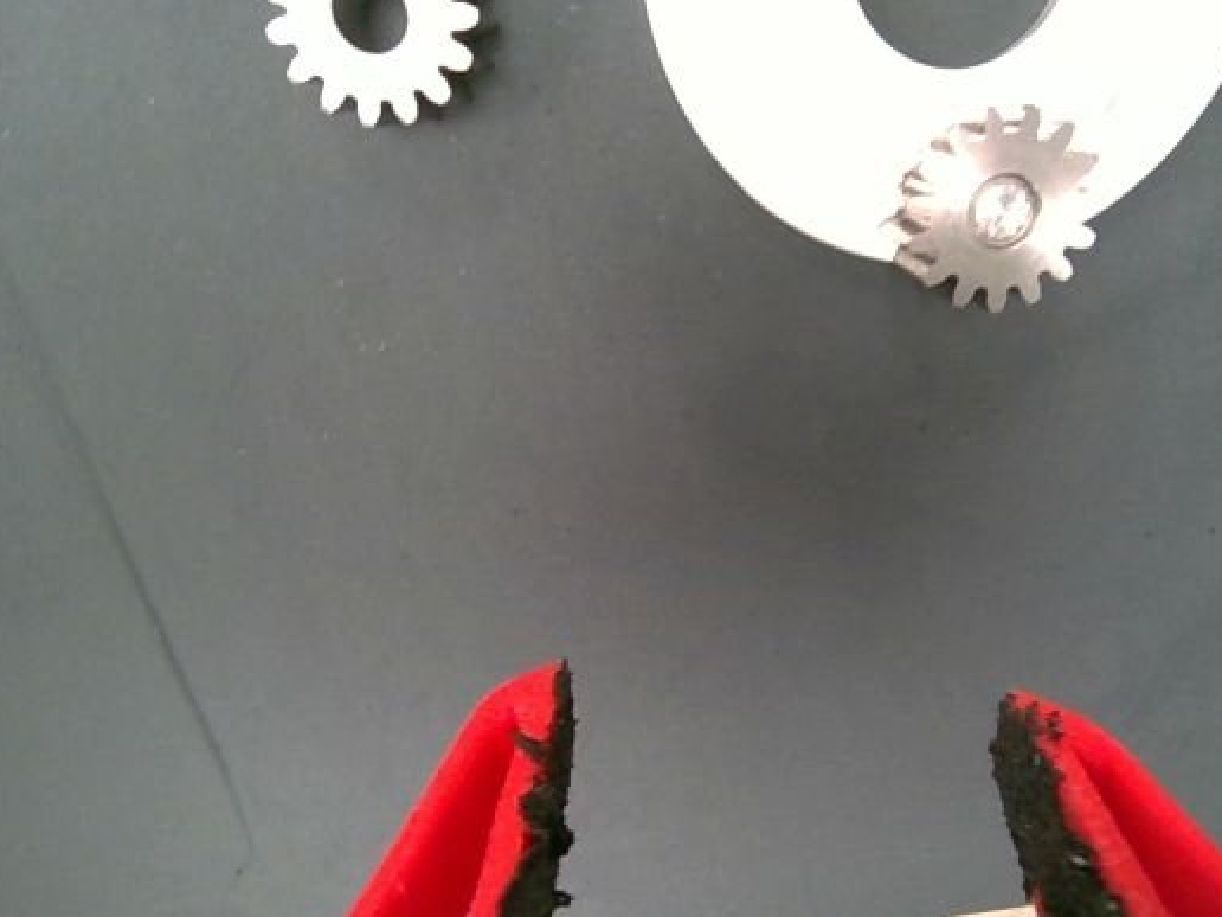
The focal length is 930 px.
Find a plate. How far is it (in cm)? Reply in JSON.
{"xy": [780, 105], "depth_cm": 21.0}
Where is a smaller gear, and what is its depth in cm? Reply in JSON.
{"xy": [372, 15], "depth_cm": 20.2}
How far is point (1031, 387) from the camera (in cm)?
24.6
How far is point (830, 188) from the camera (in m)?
0.218
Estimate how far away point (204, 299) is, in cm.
22.8
